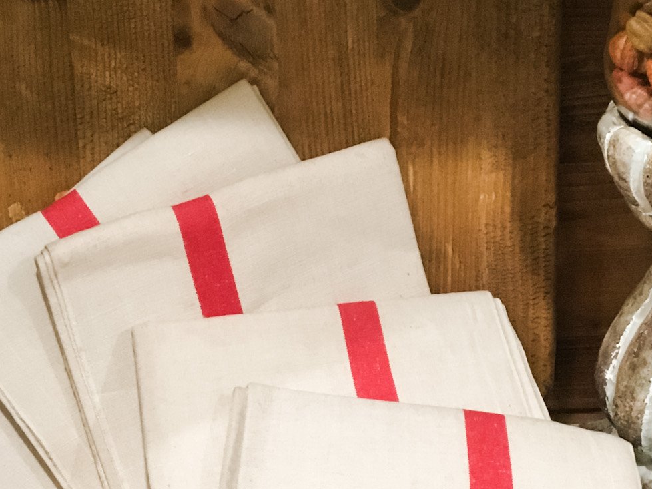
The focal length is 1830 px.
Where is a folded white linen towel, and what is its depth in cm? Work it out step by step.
Pixel: (212, 279)
Edges: (81, 411), (388, 144)
Span in pixels = sqrt((388 - 81)^2 + (411 - 144)^2) = 407 px
Real span: about 21.0 cm
Distance from the camera = focal length * real span / span in pixels = 1830 * 21.0 / 407 = 94.4 cm
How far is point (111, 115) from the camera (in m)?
0.984
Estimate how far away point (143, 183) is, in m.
0.952
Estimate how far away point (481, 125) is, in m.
0.998
